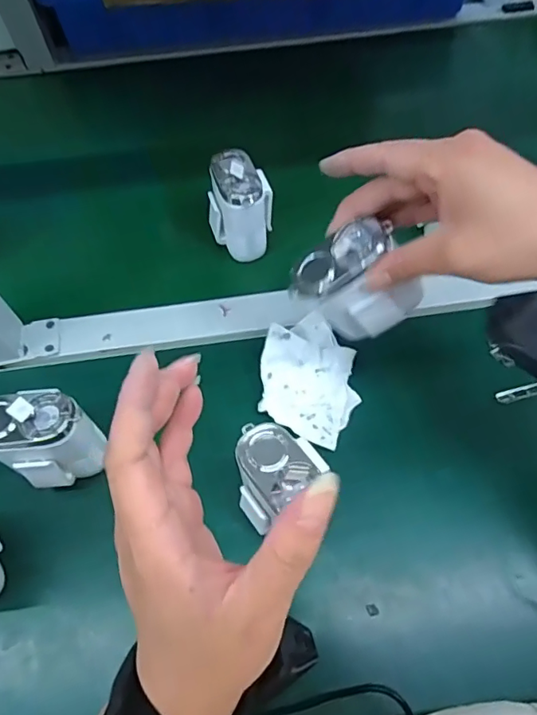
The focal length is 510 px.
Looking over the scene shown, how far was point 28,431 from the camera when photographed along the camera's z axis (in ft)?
1.089

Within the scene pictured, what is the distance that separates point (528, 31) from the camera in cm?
71.7

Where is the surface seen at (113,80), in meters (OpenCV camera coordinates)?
(-0.208, -0.372, 0.683)

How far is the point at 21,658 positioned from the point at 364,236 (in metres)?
0.356

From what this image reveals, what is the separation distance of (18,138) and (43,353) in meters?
0.352

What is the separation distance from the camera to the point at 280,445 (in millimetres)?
319

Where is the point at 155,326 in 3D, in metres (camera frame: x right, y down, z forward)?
(-0.102, -0.028, 0.460)

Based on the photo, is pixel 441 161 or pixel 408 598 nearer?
pixel 441 161

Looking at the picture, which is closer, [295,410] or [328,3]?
[295,410]

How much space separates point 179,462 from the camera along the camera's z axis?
0.249 meters

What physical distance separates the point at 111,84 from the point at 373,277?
0.563 m

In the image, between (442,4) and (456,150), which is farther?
(442,4)

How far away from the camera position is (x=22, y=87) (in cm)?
62.6

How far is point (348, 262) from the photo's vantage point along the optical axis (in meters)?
0.313

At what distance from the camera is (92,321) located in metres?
0.460

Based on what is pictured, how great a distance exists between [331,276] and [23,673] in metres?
0.329

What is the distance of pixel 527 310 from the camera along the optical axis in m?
0.261

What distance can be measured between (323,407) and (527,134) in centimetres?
61.3

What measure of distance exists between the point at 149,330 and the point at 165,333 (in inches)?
0.56

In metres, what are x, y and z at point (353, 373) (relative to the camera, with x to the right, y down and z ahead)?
(0.071, 0.014, 0.426)

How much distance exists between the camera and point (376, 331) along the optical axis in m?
0.349

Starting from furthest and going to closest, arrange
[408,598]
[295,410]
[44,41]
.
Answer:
[44,41] → [295,410] → [408,598]

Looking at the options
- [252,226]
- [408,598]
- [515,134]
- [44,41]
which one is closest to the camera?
[408,598]
